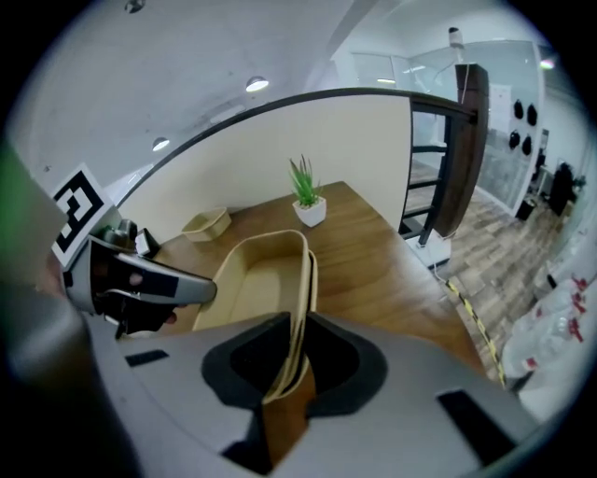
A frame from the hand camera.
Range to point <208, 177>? 36.8 centimeters
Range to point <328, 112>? 29.2 centimeters
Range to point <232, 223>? 39.7 centimeters
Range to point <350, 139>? 34.0 centimeters
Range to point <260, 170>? 37.8 centimeters
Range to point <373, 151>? 36.2 centimeters
